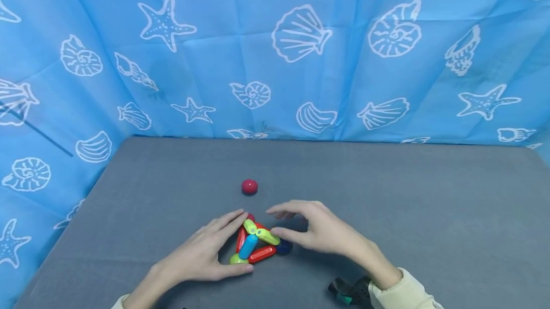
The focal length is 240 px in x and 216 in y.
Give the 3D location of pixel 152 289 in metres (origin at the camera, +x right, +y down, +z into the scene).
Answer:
(-0.169, 0.208, 0.311)

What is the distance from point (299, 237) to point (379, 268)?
0.359 ft

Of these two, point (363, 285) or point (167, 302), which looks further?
point (167, 302)

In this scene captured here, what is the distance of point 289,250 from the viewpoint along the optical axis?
42.4cm

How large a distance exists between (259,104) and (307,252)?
0.35 m

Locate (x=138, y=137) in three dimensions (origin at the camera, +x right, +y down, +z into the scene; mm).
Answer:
(-404, -57, 672)

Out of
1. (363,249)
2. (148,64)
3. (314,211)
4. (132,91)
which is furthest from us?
(132,91)

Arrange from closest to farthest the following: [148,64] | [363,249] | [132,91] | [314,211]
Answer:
[363,249] < [314,211] < [148,64] < [132,91]

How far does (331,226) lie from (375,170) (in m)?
0.25

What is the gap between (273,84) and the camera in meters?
0.50

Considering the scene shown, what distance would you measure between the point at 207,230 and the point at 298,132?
1.106 ft

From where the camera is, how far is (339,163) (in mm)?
566

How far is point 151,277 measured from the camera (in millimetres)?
324

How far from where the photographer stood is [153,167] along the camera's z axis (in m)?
0.60

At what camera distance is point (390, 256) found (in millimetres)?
421

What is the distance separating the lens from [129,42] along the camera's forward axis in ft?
1.44

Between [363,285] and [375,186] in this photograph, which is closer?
[363,285]

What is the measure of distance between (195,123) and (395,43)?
1.505 ft

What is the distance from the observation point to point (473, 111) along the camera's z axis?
1.667 feet

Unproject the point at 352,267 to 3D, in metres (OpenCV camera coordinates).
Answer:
(0.125, 0.206, 0.398)

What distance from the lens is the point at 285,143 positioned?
628 millimetres

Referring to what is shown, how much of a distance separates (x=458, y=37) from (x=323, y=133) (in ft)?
0.94

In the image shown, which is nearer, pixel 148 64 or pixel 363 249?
pixel 363 249
